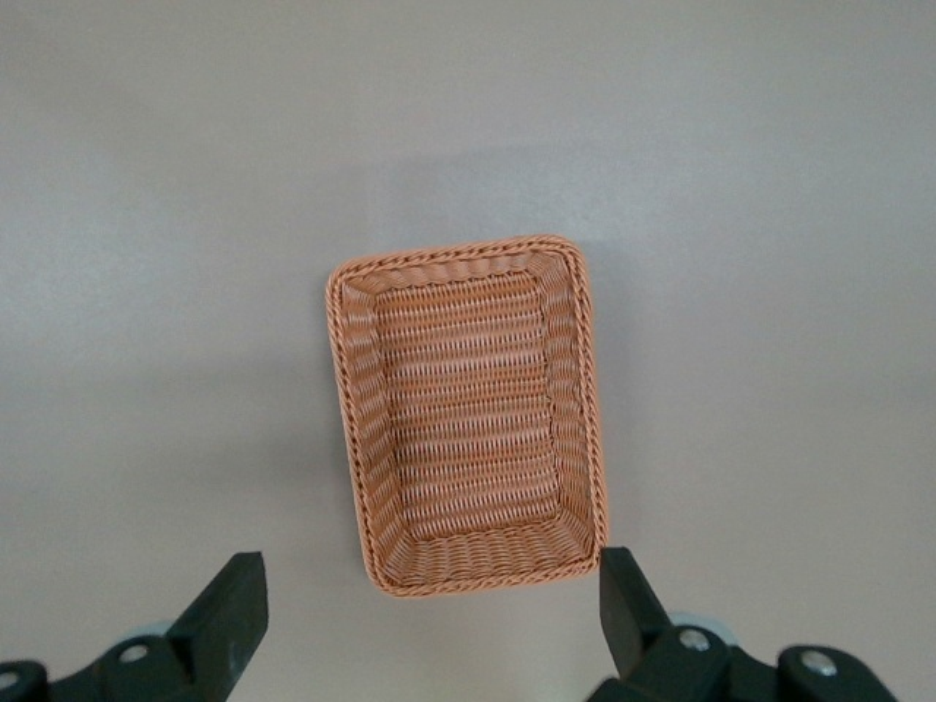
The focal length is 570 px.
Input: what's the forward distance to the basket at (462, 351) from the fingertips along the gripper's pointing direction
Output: 426 millimeters
